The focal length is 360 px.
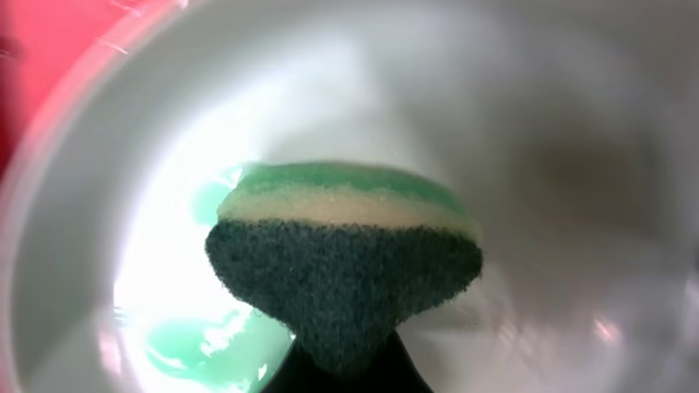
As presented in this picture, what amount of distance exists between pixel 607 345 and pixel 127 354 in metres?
0.143

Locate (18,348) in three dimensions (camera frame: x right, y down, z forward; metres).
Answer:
(-0.083, 0.038, 0.088)

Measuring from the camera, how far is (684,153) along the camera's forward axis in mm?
91

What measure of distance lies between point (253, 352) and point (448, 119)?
0.083m

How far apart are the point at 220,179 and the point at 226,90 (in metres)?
0.021

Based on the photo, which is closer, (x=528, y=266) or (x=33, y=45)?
(x=33, y=45)

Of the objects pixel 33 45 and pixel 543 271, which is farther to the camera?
pixel 543 271

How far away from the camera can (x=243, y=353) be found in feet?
0.334

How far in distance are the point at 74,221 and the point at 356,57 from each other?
0.261 feet

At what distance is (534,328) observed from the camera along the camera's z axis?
0.105 m

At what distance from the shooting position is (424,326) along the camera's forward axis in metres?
0.103

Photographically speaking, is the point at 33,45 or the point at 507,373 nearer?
the point at 33,45

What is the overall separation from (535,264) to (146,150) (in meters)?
0.106

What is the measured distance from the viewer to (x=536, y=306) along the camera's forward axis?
10.3 cm

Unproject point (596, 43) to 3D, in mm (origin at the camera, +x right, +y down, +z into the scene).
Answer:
(58, -36, 82)

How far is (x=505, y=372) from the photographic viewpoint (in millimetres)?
109

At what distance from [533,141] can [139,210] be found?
10.1cm

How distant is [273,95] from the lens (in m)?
0.083

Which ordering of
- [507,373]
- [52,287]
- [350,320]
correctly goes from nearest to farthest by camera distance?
1. [350,320]
2. [52,287]
3. [507,373]

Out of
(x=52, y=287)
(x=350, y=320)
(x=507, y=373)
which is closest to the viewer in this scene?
(x=350, y=320)

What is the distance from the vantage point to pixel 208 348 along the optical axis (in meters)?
0.101

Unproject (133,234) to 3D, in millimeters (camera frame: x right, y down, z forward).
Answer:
(-56, 9, 91)

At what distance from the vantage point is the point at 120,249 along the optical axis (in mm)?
91
